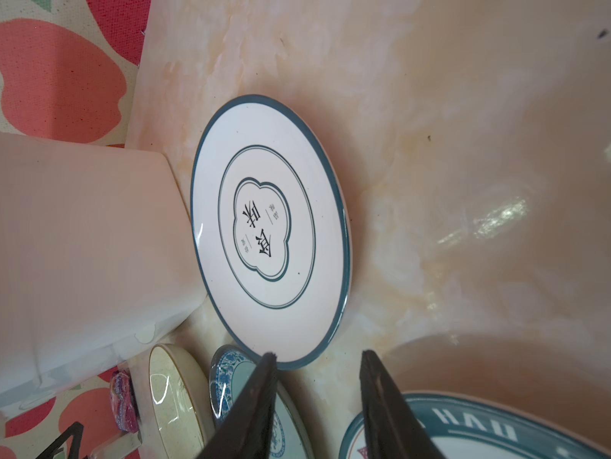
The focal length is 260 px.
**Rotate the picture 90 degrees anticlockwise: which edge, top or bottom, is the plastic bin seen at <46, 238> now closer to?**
bottom

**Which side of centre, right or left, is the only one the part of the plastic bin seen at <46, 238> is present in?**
left

